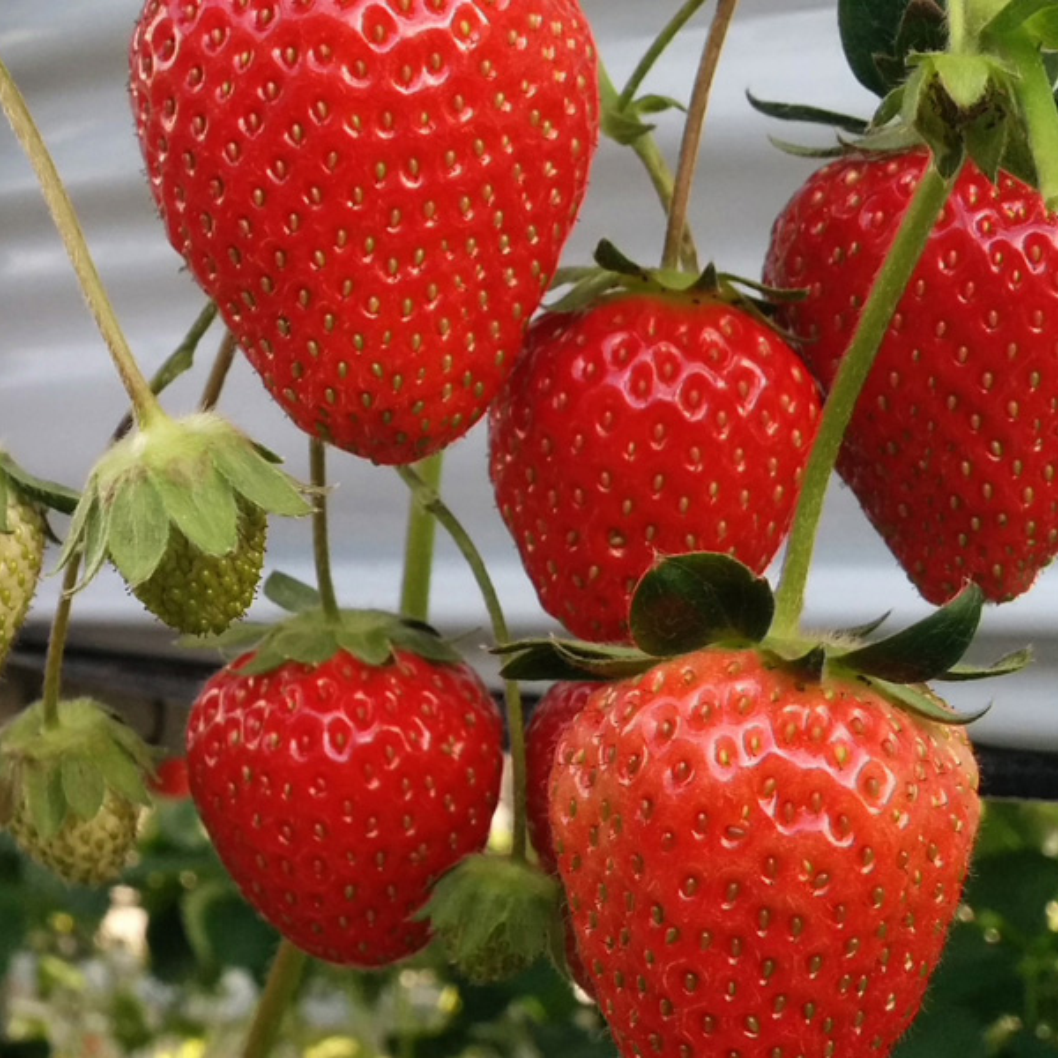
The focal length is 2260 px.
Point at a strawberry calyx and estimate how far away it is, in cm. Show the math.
Pixel: (745, 625)
Opposite edges: (496, 649), (1028, 658)
Apparent span = √((1028 - 496)² + (658 - 649)²) = 532 px
Real span ≈ 4.3 cm
Depth = focal length × real span / apparent span = 2260 × 4.3 / 532 = 18.3 cm
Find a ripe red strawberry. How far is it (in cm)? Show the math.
Pixel: (991, 357)
Opposite edges: (970, 166), (1020, 593)
Apparent span = √((1020 - 970)² + (593 - 166)²) = 430 px
Real span ≈ 4.0 cm
Depth = focal length × real span / apparent span = 2260 × 4.0 / 430 = 21.0 cm
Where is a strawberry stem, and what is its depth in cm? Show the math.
Pixel: (856, 381)
Opposite edges: (774, 626), (953, 9)
Apparent span = √((953 - 774)² + (626 - 9)²) = 642 px
Real span ≈ 5.1 cm
Depth = focal length × real span / apparent span = 2260 × 5.1 / 642 = 18.0 cm
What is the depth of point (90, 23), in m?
0.34
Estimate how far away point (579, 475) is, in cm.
21.0
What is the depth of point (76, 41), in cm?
34.8
